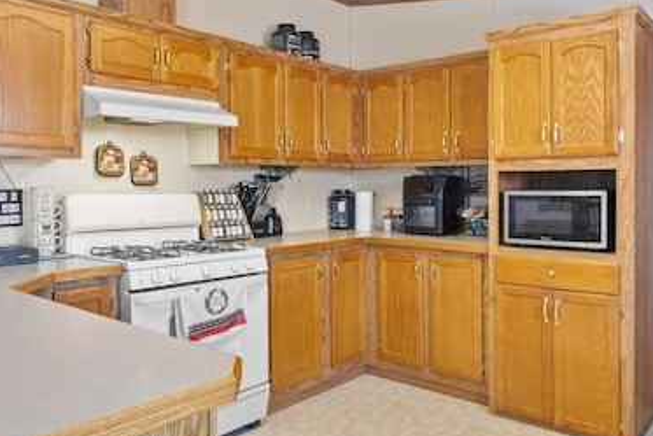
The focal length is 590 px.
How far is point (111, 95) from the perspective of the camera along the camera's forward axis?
108 inches

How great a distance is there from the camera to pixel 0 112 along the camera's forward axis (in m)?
2.44

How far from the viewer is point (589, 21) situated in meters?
2.88

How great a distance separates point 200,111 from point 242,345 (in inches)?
48.9

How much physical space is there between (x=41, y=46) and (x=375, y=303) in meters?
2.46

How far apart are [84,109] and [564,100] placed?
7.68ft

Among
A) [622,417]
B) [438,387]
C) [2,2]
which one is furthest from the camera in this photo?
[438,387]

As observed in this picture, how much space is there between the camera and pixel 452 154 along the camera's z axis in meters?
3.80

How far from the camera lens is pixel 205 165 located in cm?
357

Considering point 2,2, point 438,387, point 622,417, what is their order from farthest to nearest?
1. point 438,387
2. point 622,417
3. point 2,2

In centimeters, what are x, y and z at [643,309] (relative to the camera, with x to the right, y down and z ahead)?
(163, 46, 305)

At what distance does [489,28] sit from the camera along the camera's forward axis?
13.0 feet

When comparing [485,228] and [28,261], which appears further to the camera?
[485,228]

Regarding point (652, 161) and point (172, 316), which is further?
point (652, 161)

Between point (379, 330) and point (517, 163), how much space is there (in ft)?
4.73

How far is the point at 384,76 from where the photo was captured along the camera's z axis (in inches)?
162

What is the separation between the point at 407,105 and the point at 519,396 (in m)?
1.96

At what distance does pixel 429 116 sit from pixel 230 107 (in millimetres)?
1352

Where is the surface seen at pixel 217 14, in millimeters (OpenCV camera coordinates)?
(-674, -1265, 3639)

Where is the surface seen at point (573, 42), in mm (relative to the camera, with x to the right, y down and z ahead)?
(1241, -881, 2932)

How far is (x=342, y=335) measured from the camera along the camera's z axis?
12.3ft

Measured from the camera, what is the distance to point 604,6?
3547 millimetres

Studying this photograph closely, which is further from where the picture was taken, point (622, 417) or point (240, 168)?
point (240, 168)
